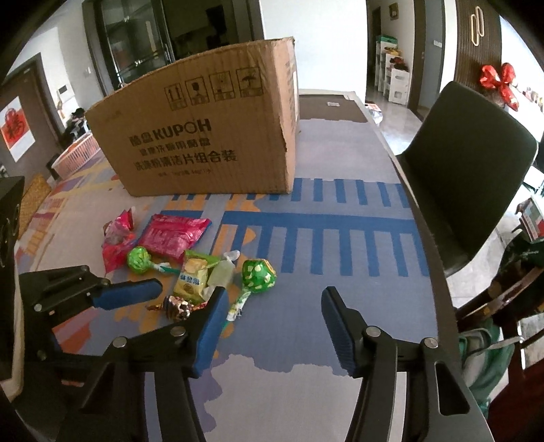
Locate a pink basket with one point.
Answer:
(78, 153)

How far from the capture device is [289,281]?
156 mm

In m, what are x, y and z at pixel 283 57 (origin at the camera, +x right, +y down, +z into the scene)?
(0.007, -0.142, 0.124)

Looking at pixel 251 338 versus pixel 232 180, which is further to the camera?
pixel 232 180

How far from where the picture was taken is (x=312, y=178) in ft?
0.743

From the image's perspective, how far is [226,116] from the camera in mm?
143

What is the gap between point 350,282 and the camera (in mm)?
149

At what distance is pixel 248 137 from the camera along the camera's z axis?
0.159 metres

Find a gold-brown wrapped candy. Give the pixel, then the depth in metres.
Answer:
(175, 308), 0.131 metres

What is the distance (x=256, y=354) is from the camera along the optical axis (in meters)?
0.125

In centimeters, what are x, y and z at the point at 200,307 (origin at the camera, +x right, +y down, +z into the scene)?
(-5.5, 5.4, 14.1)

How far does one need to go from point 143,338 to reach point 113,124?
8.34 inches

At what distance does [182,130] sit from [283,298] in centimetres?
16.5

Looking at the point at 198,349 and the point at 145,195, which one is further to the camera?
the point at 145,195

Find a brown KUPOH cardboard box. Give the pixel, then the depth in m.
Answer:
[211, 133], 0.158 m

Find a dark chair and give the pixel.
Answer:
(466, 163)

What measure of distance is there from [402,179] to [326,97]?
342 mm

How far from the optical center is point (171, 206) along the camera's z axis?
22.6cm

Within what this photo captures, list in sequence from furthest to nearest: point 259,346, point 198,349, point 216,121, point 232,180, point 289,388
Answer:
point 232,180
point 216,121
point 259,346
point 289,388
point 198,349

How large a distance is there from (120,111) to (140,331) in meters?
0.206

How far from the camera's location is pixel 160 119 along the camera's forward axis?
14.7 cm
